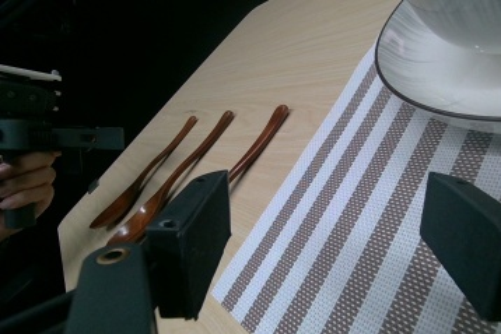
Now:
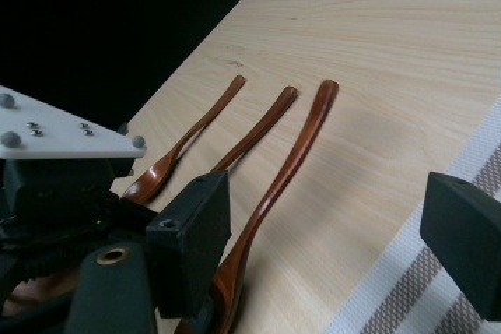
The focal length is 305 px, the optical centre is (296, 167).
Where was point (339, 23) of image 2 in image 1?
[264, 66]
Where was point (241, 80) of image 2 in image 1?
[194, 119]
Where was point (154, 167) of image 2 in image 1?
[121, 194]
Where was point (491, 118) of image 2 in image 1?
[347, 91]
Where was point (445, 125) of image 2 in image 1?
[323, 103]
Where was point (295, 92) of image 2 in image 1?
[232, 114]
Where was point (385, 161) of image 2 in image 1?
[288, 134]
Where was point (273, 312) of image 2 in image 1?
hidden
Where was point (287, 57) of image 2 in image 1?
[228, 96]
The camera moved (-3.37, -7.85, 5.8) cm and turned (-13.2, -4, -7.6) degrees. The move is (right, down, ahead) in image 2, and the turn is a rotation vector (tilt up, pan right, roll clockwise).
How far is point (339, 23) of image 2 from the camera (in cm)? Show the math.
In image 1: (264, 66)
Lens distortion: small
Corrected for the turn = (264, 66) rotated by (13.2, 4, 7.6) degrees = (303, -22)
Shift in y = -22 - 23 = -45 px
Pixels from centre = -22 - 167 = -189 px
Depth = (focal length * move down - pixels from centre * move ahead) / shift = (305 * (-7.85) - (-189) * 5.8) / (-45) = (-2394.25 - (-1096.2)) / (-45) = -1298.05 / (-45) = 28.8 cm
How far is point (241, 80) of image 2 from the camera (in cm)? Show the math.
In image 1: (194, 119)
Lens distortion: small
Corrected for the turn = (194, 119) rotated by (13.2, 4, 7.6) degrees = (223, 32)
Shift in y = 32 - 80 = -48 px
Pixels from centre = 32 - 167 = -135 px
Depth = (focal length * move down - pixels from centre * move ahead) / shift = (305 * (-7.85) - (-135) * 5.8) / (-48) = (-2394.25 - (-783)) / (-48) = -1611.25 / (-48) = 33.6 cm
